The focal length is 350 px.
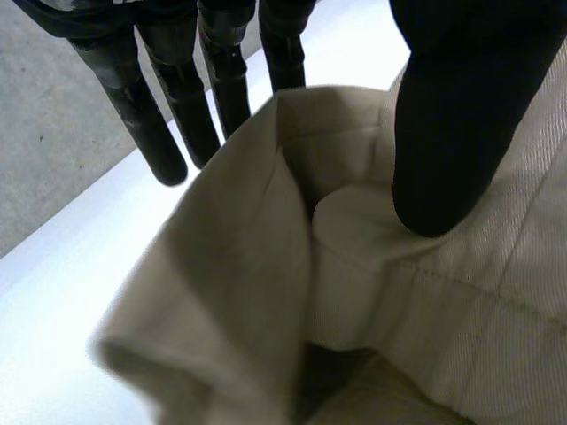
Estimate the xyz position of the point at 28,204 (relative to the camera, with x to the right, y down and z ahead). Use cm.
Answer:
(-40.8, -1.7, 55.0)

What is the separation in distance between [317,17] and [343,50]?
0.253 m

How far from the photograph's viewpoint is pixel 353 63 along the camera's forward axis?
375 mm

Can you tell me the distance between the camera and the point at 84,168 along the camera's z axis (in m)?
0.578

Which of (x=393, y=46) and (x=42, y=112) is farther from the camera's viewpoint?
(x=42, y=112)

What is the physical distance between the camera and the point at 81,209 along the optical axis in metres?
0.503

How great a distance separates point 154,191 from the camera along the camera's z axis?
40.5cm

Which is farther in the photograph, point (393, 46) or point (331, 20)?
point (331, 20)

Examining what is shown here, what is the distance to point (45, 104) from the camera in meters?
0.524

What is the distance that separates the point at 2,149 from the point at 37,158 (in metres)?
0.044

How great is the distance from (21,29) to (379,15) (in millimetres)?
494

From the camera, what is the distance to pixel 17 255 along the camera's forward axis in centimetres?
49.5

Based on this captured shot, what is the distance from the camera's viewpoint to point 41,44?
50.1cm

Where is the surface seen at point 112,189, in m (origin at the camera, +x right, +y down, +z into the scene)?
(-0.251, -0.039, 0.505)

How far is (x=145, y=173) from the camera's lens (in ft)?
1.538

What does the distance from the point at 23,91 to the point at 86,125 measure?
0.090 m

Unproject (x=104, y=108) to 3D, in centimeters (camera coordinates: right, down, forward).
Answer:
(-29.6, -17.6, 56.8)

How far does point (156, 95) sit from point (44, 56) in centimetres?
16.3

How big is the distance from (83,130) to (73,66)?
0.096 meters

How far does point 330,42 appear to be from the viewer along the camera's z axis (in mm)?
469
